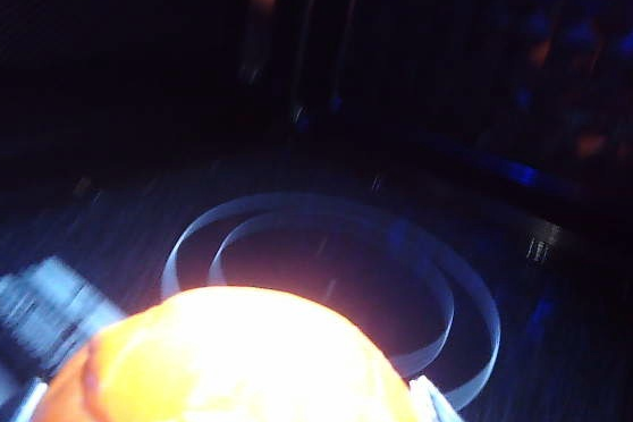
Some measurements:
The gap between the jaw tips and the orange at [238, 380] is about one inch.
